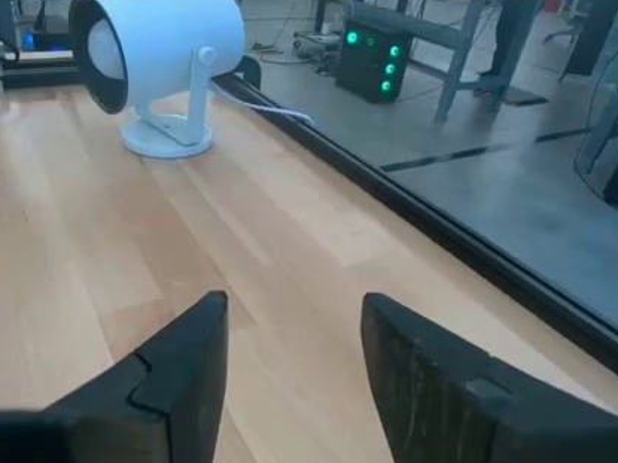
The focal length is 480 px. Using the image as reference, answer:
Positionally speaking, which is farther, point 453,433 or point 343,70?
point 343,70

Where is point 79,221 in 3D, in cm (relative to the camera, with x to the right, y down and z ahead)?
(-18.4, -0.9, 36.9)

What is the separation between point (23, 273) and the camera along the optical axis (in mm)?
307

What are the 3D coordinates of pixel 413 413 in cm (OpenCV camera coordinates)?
(1.7, 3.0, 8.2)

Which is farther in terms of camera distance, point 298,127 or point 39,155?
point 298,127

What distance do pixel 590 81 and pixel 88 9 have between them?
3925mm

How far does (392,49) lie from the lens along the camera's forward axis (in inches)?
127.70

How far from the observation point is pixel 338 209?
0.453 metres

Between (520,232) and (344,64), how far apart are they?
183.0cm

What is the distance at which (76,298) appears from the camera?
11.76 inches

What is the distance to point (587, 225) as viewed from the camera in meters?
2.410

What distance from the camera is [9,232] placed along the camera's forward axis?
0.340 m

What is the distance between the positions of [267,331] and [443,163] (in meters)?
2.571

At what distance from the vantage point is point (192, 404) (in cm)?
7.3

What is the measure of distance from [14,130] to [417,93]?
11.422ft

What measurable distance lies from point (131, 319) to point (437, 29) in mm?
3274

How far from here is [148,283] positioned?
323 mm

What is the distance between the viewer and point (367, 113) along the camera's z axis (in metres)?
3.194

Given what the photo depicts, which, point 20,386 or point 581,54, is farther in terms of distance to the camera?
point 581,54

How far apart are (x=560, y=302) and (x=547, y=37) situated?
13.423 feet

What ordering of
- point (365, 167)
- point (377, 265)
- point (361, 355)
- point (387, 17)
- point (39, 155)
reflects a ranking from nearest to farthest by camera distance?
point (361, 355)
point (377, 265)
point (39, 155)
point (365, 167)
point (387, 17)

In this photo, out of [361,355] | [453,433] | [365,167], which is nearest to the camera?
[453,433]

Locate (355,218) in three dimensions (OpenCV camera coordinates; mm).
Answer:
(40, -12, 445)
